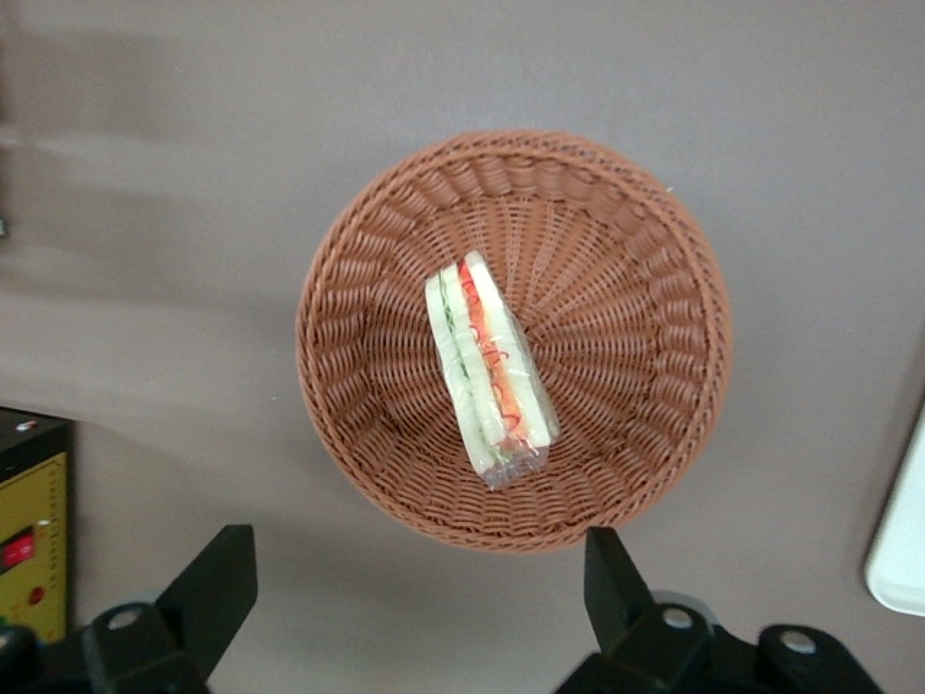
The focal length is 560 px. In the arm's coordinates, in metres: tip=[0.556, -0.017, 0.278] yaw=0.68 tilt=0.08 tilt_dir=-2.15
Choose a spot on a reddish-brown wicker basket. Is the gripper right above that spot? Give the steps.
Reddish-brown wicker basket: at (604, 268)
Spot straight below the gripper: (467, 386)
Offset right in the image ~ 0.094 m
Offset up in the image ~ 0.065 m
Image right, in the arm's axes = (cos(yaw), sin(yaw)) = (cos(0.68), sin(0.68)) = (0.778, 0.629)
Image up, in the arm's axes = (-sin(yaw), cos(yaw)) = (-0.629, 0.778)
Move = offset right * image right + offset up * image up = 0.094 * (0.778, 0.629) + 0.065 * (-0.629, 0.778) = (0.032, 0.110) m
Target = tip + move = (0.556, -0.017) + (0.032, 0.110) = (0.588, 0.093) m
Length of the move = sqrt(0.032**2 + 0.110**2) = 0.115 m
Lined up (within 0.02 m)? 0.115 >= 0.02, so no
